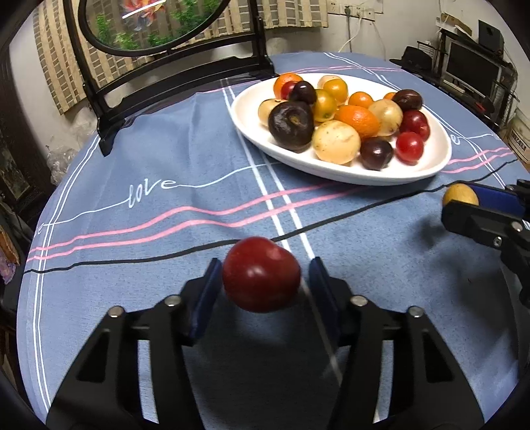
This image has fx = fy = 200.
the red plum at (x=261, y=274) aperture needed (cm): 4.0
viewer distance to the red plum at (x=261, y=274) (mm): 88
